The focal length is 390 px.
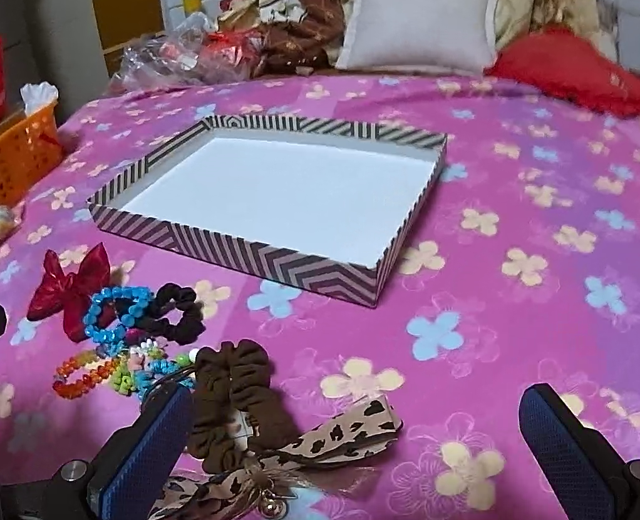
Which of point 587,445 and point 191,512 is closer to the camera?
point 587,445

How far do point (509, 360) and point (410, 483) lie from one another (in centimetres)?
9.9

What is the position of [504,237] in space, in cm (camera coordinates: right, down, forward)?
(15.5, -2.0, 30.1)

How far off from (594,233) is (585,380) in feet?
0.56

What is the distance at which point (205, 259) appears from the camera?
31.2 cm

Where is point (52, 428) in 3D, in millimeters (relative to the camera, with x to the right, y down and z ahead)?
(-190, 113, 203)

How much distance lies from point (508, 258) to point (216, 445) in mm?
248

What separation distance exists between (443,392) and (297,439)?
0.290 feet

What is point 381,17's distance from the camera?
0.88m

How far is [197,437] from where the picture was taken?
0.570 ft

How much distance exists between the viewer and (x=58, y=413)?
0.21m

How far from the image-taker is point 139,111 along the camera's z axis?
74.3cm

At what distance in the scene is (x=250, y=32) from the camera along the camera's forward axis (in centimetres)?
96.0

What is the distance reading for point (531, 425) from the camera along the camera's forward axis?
0.09m

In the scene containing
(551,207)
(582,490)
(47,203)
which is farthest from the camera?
(47,203)

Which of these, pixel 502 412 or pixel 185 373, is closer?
pixel 502 412

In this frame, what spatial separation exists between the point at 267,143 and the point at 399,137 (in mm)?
172

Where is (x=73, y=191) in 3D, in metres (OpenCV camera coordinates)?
(-0.349, -0.100, 0.460)

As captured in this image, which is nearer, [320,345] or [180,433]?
[180,433]

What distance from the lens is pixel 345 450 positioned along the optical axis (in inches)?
5.93

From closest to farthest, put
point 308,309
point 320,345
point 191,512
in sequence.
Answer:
1. point 191,512
2. point 320,345
3. point 308,309

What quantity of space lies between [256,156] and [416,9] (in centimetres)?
74.0

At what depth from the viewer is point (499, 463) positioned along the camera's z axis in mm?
164
